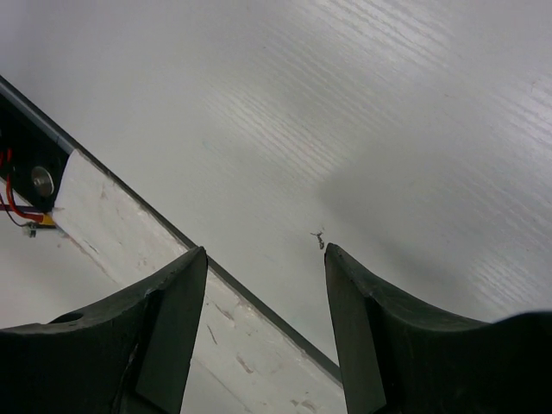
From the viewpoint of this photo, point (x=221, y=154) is 9.4 in away.
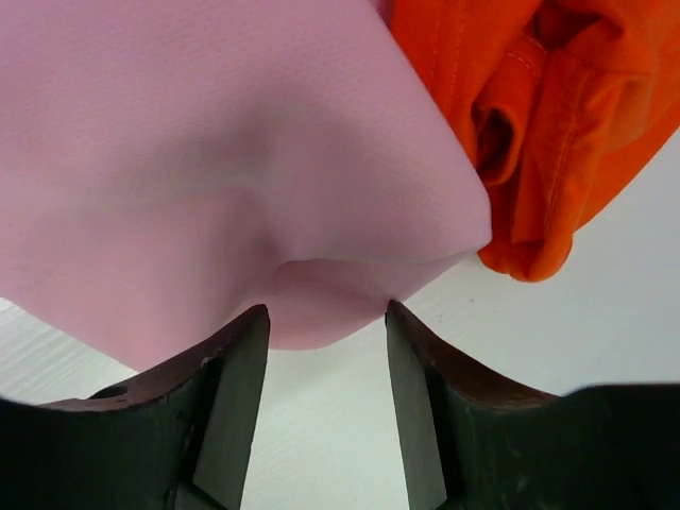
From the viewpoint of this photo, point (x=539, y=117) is 5.1 in away.
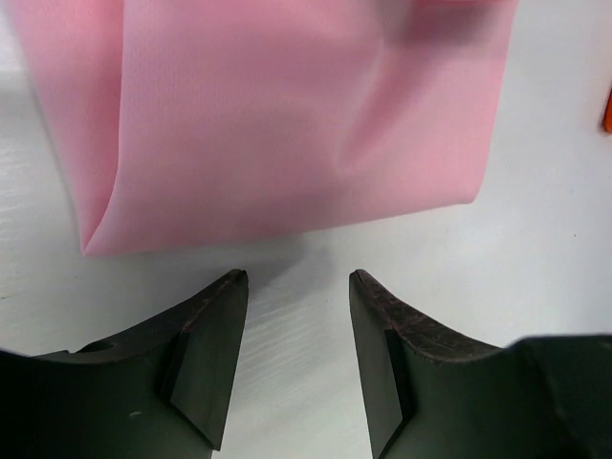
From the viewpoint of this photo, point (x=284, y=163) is 5.6 in away.
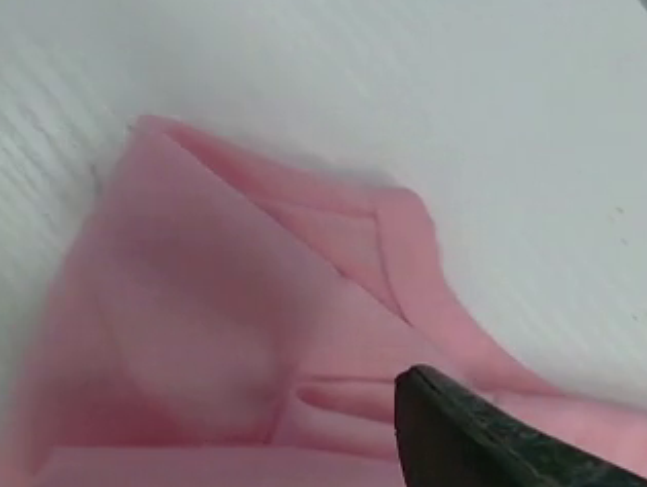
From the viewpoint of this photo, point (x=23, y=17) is 7.0 in away.
